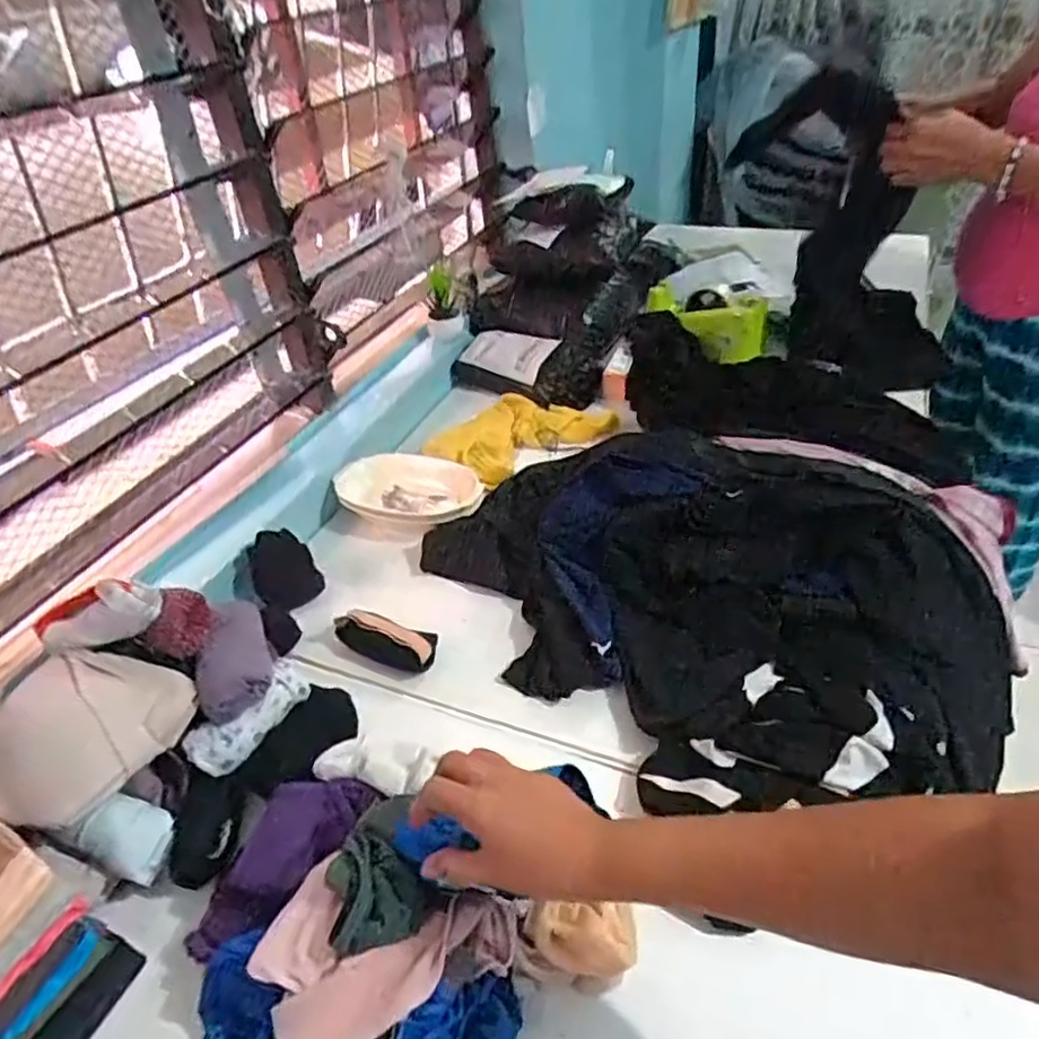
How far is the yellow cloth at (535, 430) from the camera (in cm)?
100.8
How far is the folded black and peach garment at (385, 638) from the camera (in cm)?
73.1
